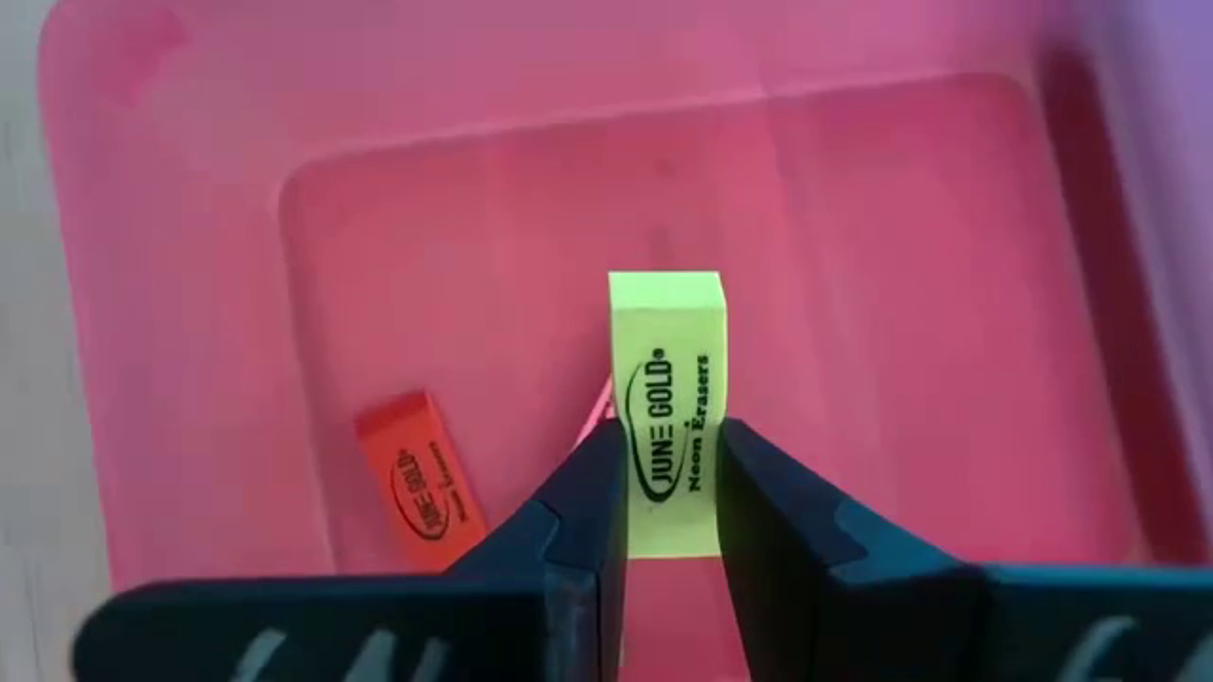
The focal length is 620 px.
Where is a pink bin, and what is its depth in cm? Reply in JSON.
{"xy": [192, 114], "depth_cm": 16.4}
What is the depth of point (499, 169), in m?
0.174
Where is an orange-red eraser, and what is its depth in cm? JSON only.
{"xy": [421, 482], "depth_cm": 16.0}
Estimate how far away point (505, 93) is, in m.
0.175
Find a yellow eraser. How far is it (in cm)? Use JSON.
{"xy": [668, 406], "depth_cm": 9.8}
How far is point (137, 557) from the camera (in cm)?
15.5
